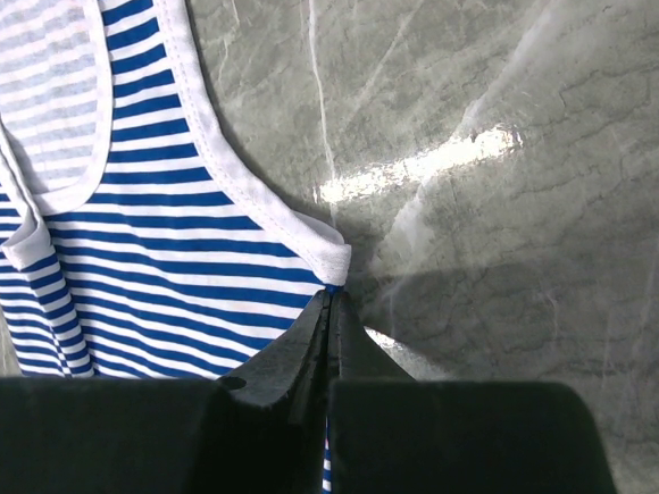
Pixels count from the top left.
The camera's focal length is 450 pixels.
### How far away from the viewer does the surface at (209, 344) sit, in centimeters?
20 cm.

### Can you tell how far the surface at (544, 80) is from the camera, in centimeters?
10 cm.

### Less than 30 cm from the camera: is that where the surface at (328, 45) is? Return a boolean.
True

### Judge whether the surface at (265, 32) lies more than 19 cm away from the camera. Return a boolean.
False

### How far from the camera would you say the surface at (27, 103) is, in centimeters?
24 cm.

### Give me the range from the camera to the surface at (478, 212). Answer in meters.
0.12 m.

